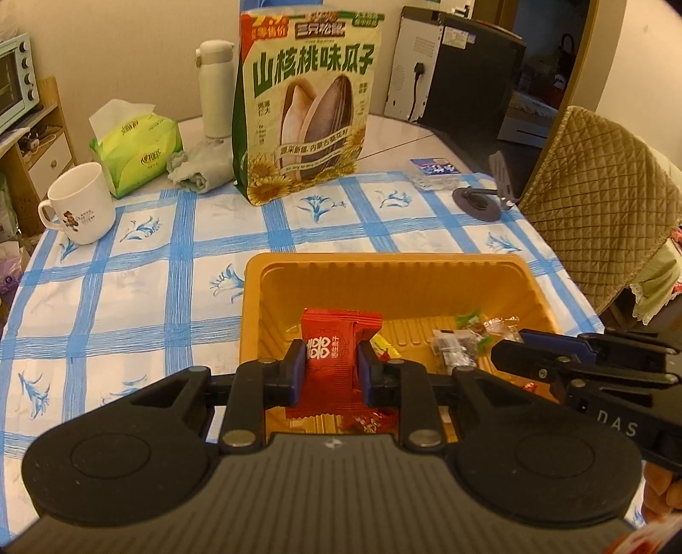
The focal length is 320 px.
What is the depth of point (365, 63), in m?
0.343
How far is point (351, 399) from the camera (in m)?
0.131
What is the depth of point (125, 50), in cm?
68.2
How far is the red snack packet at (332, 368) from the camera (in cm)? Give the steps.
Physical span ≈ 4.8 cm
Endpoints: (326, 413), (342, 310)
Apparent span = sqrt((342 - 326)^2 + (413 - 310)^2) = 104 px
Depth = focal length * physical span / apparent span = 320 * 4.8 / 104 = 14.8 cm
